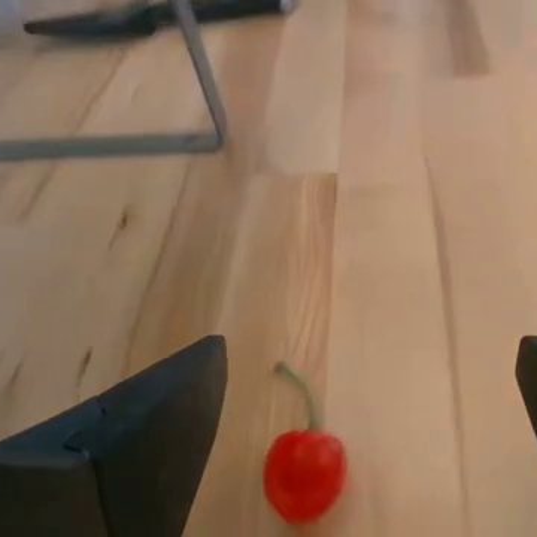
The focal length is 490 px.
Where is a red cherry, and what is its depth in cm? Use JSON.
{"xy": [303, 476], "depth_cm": 13.9}
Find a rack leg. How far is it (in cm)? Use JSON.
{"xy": [205, 76], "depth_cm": 26.2}
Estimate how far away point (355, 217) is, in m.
0.219
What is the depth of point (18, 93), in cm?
31.6
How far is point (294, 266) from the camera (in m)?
0.205
